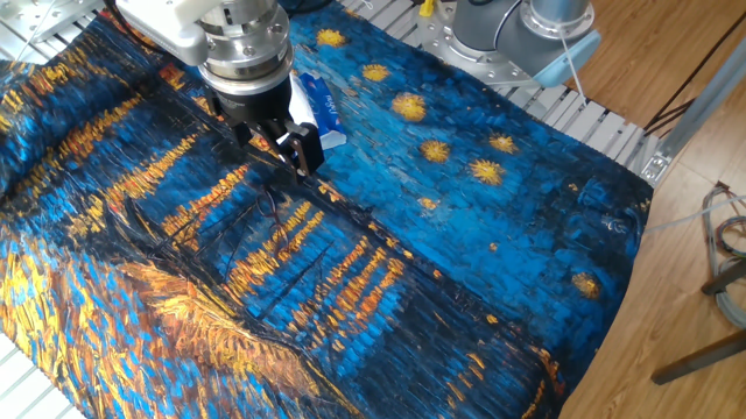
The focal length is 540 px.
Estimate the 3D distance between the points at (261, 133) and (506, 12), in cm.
53.4
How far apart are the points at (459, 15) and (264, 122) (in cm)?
55.2
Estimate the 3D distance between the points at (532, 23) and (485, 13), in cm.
10.8
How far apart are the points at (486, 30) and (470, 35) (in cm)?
4.8
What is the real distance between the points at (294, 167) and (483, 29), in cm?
51.7
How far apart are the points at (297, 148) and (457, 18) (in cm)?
56.7
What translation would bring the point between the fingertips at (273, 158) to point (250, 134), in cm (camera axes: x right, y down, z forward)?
-3.0, -3.1, 1.0
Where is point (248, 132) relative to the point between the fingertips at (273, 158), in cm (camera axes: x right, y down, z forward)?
-3.1, -3.3, 0.5
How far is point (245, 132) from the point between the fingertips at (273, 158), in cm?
4.6
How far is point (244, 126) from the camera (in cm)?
63.9
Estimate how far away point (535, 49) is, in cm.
86.2
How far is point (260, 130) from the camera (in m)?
0.559
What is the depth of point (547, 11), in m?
0.799
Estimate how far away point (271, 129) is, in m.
0.561
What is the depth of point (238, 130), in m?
0.635
